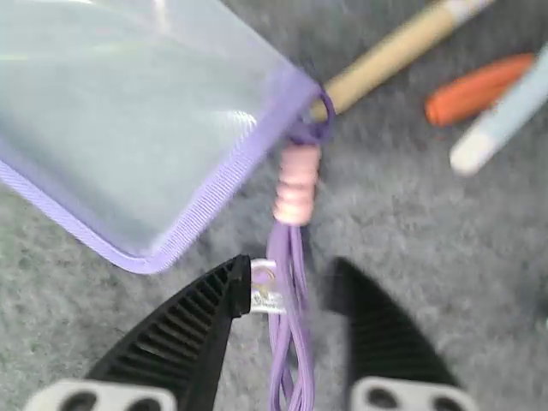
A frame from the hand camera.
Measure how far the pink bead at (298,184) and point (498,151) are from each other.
8.6 cm
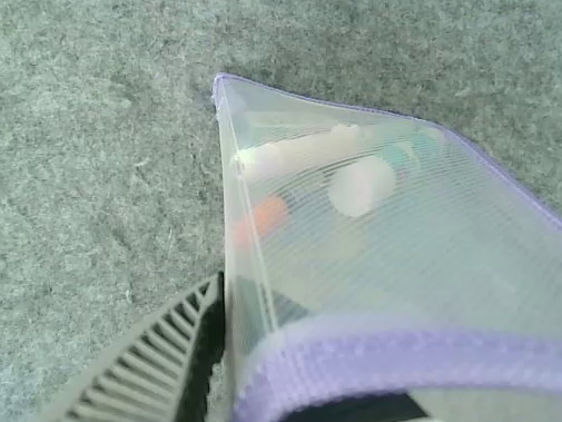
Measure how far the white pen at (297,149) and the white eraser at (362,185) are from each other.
3.5 cm
